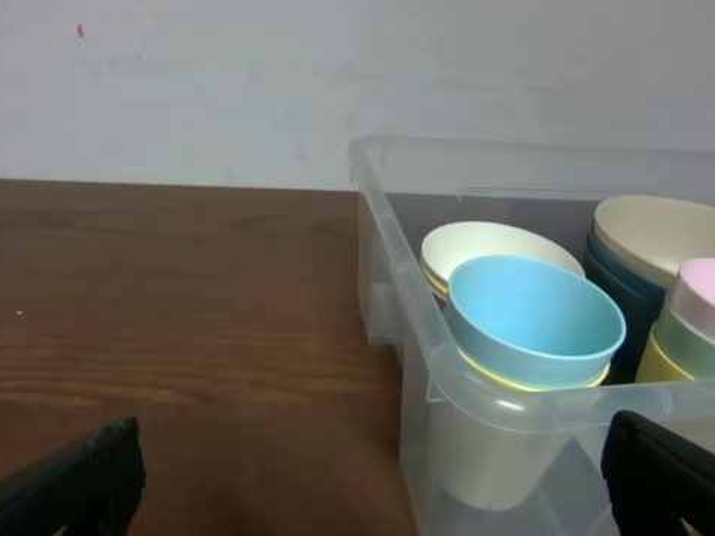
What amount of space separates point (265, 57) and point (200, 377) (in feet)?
1.167

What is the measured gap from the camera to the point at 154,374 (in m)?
0.328

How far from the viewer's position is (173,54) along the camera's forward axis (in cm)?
51.2

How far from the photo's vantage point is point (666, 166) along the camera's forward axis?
42.6 cm

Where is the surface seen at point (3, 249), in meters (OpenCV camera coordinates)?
(-0.324, -0.017, 0.443)

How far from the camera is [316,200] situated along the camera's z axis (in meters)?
0.591

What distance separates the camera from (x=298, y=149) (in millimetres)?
575

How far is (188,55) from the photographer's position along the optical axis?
51.4 cm

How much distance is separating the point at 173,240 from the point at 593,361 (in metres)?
0.408

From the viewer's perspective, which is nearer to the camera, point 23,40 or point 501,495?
point 501,495

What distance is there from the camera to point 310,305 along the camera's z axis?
40.9 cm

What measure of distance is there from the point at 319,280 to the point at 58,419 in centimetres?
22.5

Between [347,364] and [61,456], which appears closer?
[61,456]

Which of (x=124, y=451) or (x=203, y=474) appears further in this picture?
(x=203, y=474)

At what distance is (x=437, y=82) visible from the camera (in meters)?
0.546

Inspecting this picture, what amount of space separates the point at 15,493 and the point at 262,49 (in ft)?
1.721

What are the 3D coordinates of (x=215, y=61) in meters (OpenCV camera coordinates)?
(-0.153, -0.221, 0.519)

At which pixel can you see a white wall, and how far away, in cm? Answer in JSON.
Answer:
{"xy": [182, 75], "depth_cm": 52.3}
